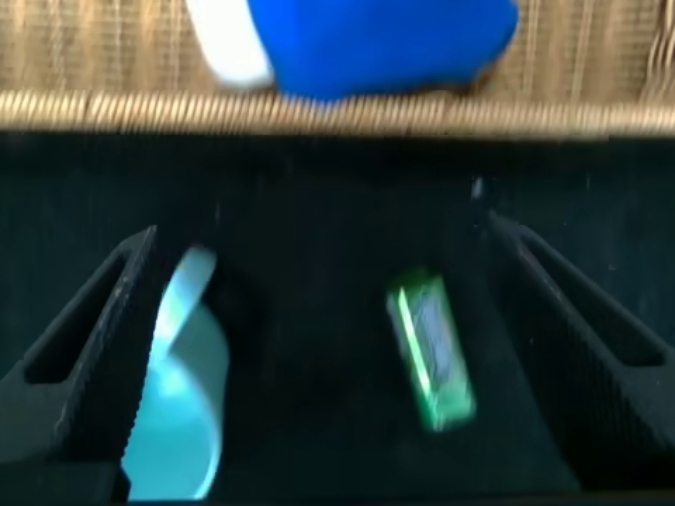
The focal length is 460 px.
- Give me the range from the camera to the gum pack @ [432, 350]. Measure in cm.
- 25.0 centimeters
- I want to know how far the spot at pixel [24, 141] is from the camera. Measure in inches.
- 8.3 inches
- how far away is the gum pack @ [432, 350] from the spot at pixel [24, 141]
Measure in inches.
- 9.3 inches
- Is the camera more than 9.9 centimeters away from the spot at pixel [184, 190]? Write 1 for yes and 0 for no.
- 1
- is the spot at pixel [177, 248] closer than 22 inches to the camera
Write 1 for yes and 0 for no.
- 1
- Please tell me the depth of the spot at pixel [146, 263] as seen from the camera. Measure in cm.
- 10.6 centimeters
